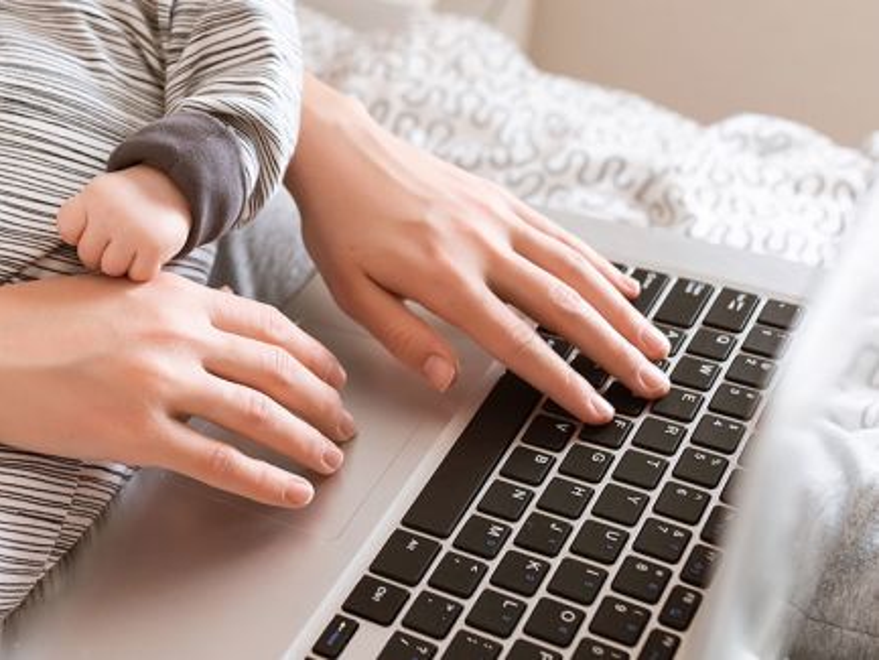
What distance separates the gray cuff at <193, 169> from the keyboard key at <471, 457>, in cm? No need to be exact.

About 17 cm.

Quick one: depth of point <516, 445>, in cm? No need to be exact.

The camera is 100 cm from point <516, 445>.

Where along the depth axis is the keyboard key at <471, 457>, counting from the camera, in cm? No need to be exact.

About 100 cm.

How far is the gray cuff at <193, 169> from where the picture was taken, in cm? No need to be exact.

It's 95 cm away.

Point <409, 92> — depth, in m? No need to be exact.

Approximately 1.34 m.

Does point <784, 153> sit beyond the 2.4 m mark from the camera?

No.

